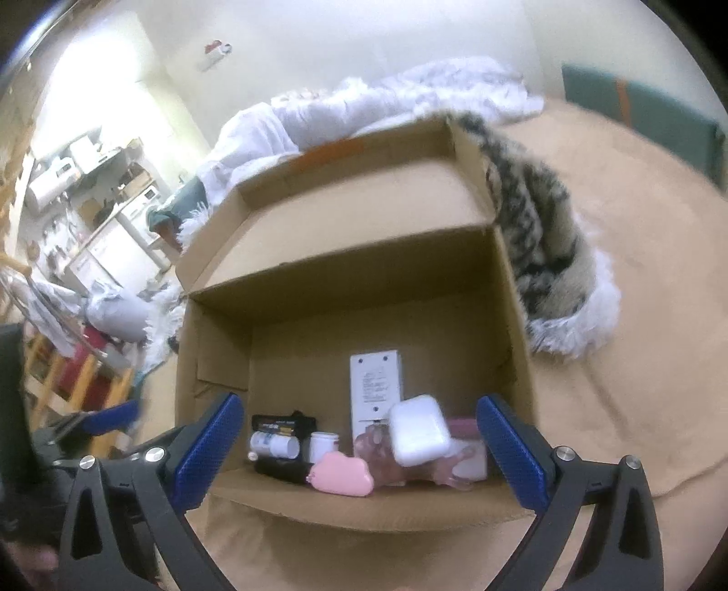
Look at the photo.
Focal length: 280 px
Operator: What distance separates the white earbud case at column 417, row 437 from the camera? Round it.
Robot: The distance between the lens and the white earbud case at column 417, row 437 is 7 in.
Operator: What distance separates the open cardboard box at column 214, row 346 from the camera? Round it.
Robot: The distance between the lens and the open cardboard box at column 214, row 346 is 10 in.
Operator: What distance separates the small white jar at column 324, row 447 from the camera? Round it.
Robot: The distance between the lens and the small white jar at column 324, row 447 is 9 in.
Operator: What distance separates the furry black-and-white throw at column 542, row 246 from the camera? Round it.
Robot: The distance between the lens and the furry black-and-white throw at column 542, row 246 is 10 in.
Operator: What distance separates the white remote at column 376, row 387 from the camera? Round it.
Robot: The distance between the lens and the white remote at column 376, row 387 is 9 in.
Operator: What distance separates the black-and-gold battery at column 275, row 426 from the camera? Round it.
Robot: The distance between the lens and the black-and-gold battery at column 275, row 426 is 10 in.
